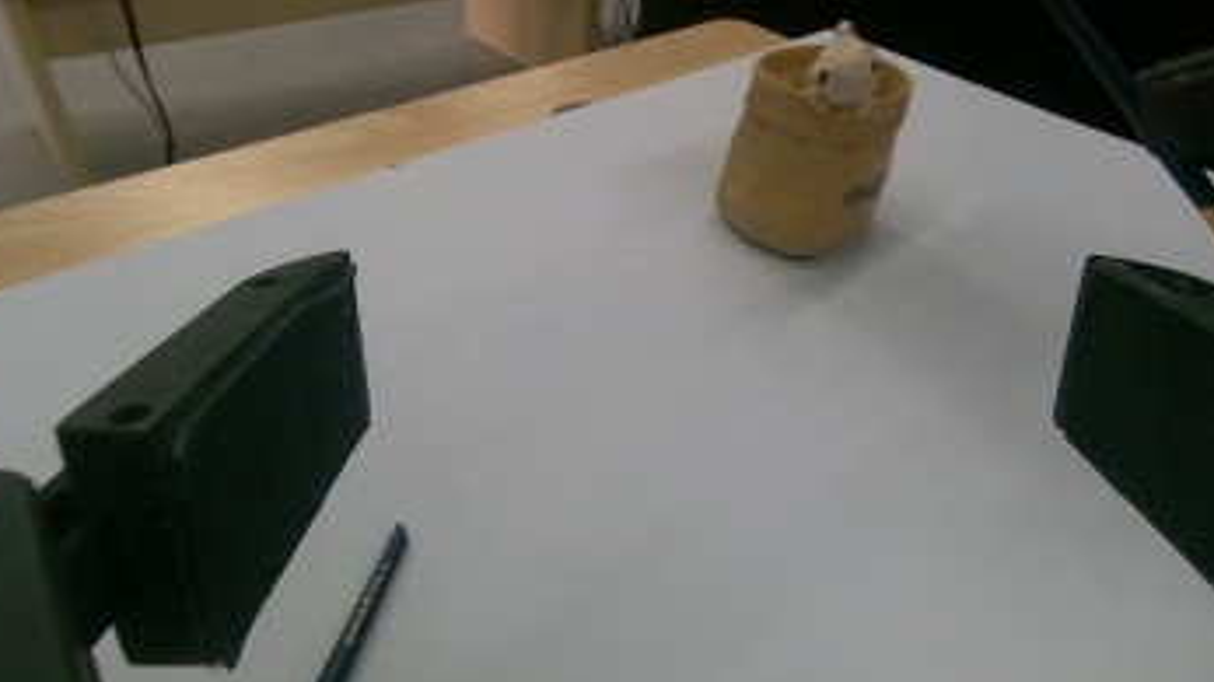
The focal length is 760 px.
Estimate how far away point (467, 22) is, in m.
2.482
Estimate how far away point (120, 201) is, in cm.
37.7
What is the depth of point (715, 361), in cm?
29.8
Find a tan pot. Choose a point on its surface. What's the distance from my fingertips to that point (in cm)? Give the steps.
Where the fingertips would meet: pixel (697, 327), depth ≈ 11.4 cm
Tan pot: pixel (806, 169), depth ≈ 33.2 cm
Forward = object depth - fingertip depth = 33.2 - 11.4 = 21.8 cm
Right of the fingertips ≈ 6.6 cm
Down from the fingertips ≈ -5.4 cm
Straight-line distance = √(forward² + right² + down²) = √(21.8² + 6.6² + (-5.4)²) = 23.4 cm
